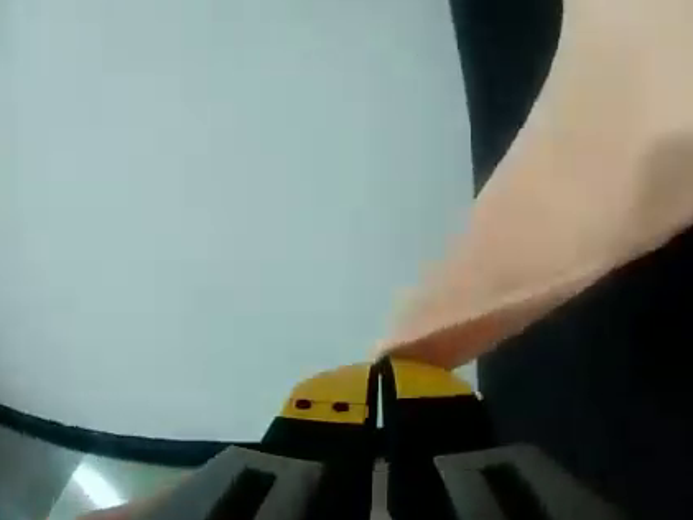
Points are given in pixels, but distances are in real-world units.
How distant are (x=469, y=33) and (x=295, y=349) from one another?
2.181 feet

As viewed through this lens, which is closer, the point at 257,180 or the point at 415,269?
the point at 257,180

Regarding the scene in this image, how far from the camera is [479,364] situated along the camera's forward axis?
70.0 cm

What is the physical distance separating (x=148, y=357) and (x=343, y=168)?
0.548 metres

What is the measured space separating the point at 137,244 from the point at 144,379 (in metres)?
0.297

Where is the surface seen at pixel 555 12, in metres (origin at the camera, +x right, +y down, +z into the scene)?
(0.243, -0.281, 0.273)

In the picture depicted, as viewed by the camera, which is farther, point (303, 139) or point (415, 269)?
point (415, 269)

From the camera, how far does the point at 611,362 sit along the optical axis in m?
0.304

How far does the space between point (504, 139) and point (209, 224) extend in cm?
50.9

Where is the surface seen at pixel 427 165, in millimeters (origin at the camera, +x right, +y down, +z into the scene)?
(146, -171, 605)

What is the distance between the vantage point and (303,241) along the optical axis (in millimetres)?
607

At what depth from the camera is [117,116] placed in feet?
1.649

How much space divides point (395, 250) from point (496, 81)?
0.345 meters

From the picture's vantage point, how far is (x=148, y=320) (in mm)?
602

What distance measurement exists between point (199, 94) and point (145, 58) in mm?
145

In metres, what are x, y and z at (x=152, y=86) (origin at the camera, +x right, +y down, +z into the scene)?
(-0.361, -0.295, 0.501)

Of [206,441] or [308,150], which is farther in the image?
[206,441]

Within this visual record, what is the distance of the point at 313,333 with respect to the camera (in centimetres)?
65.1

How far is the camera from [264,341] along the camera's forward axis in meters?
0.642

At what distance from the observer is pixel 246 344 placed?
639mm

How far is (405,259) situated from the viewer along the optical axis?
64.2 centimetres
